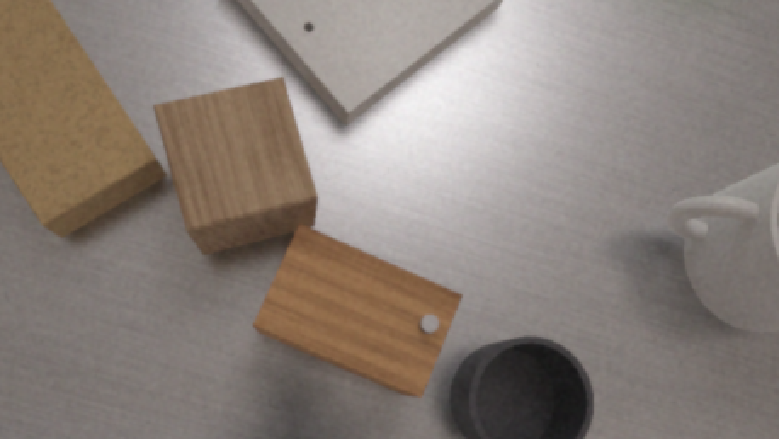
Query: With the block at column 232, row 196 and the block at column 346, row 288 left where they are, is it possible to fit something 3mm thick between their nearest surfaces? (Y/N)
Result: Y
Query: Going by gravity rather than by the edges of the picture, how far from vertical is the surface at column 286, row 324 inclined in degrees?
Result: ~90°
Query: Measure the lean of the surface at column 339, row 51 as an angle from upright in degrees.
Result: ~90°
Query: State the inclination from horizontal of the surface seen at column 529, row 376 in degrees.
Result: ~0°
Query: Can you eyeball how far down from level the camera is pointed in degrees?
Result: ~75°
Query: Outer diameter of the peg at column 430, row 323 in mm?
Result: ~8mm
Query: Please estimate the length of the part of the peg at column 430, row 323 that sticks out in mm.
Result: ~8mm
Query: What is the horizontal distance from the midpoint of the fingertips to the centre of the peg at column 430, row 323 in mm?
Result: ~69mm
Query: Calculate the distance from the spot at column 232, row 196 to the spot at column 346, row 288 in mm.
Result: ~62mm
